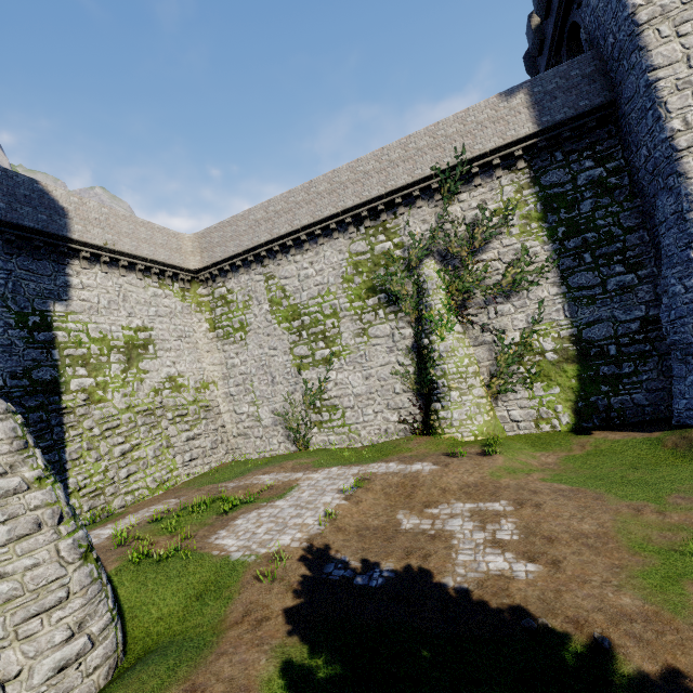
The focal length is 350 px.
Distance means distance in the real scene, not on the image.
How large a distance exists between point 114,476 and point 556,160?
25.2 meters

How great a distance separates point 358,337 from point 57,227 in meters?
15.7

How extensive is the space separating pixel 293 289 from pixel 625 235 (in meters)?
16.8

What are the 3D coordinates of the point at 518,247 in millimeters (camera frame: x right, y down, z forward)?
(8343, -4816, 16844)

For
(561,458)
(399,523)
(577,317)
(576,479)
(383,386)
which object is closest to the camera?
(399,523)

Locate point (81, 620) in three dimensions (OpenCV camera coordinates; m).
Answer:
(-4.78, 4.95, 6.25)

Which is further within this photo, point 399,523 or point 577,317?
point 577,317

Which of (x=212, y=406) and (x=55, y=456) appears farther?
(x=212, y=406)

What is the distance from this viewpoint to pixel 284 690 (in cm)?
528

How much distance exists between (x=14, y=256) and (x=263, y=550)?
16.4 m

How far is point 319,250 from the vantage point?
20.9 m

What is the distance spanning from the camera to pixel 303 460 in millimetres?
18078

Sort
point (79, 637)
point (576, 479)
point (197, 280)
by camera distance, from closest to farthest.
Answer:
point (79, 637) < point (576, 479) < point (197, 280)

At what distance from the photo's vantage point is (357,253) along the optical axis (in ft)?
65.6

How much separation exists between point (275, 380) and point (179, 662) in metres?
16.5

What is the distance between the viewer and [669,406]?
14.7 m

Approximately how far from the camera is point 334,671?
18.4 ft

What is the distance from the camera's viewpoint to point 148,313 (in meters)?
20.5

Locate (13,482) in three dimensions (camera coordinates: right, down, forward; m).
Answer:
(-6.04, 2.46, 6.28)

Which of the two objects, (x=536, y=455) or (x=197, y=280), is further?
(x=197, y=280)

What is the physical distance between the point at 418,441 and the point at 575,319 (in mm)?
9211

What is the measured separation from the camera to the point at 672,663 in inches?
192

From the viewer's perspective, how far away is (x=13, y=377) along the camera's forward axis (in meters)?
14.1
